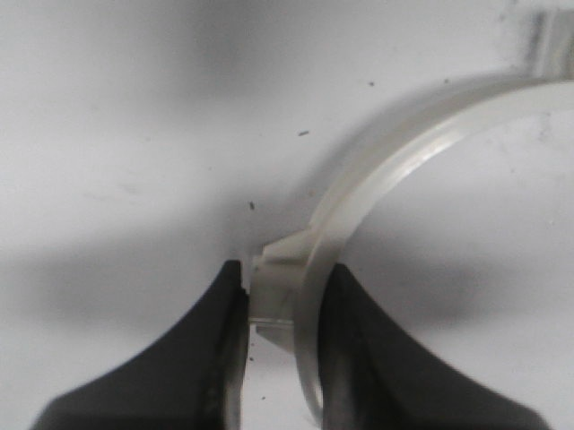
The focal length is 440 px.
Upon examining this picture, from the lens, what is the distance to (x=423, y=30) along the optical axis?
4.51 inches

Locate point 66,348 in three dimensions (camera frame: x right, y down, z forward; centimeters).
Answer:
(-6.8, 4.7, 13.6)

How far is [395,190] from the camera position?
0.418 ft

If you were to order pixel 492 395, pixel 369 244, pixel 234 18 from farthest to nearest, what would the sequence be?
pixel 369 244, pixel 234 18, pixel 492 395

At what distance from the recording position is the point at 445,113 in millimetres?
116

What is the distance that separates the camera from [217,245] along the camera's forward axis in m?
0.129

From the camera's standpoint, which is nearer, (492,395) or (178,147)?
(492,395)

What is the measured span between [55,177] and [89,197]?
0.010m

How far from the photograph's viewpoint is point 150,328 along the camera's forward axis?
135 mm

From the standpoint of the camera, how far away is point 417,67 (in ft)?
0.385

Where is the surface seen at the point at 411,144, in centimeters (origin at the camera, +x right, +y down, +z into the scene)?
(3.2, -1.3, 11.5)

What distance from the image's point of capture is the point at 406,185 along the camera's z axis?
5.01 inches

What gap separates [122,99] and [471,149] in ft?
0.317

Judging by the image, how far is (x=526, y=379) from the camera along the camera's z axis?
14.9cm

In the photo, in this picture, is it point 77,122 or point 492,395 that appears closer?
point 492,395

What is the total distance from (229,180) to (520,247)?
0.090 m

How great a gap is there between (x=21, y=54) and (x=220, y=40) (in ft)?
0.163

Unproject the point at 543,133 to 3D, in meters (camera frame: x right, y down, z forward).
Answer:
(0.072, -0.018, 0.125)

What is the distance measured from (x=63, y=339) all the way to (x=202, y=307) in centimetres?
6.6

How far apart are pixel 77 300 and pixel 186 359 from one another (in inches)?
2.90

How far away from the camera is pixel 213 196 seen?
0.409 ft

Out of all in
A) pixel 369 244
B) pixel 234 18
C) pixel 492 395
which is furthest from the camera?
pixel 369 244
